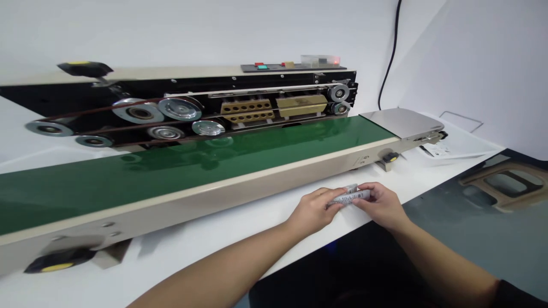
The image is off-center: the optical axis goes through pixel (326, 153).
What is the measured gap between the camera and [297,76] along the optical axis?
0.28m

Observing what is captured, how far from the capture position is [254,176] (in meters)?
0.20

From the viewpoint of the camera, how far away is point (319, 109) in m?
0.33

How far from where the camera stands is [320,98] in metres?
0.30

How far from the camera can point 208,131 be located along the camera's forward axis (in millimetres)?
266

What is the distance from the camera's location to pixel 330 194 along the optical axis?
239 millimetres

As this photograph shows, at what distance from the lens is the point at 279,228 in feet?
0.74

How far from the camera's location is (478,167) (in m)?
1.49

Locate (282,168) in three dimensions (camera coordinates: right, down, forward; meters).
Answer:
(-0.068, 0.030, 0.210)

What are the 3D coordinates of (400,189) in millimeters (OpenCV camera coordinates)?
(185, 119, 344)

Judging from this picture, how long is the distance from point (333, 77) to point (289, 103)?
0.14m

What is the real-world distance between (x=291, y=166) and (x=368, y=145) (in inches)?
5.90

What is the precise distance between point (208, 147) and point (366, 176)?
1.264ft

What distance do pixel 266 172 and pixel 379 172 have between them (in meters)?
0.30

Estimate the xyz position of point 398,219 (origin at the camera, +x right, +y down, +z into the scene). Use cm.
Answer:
(12.3, 14.9, 23.5)

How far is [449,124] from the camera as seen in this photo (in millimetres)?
541
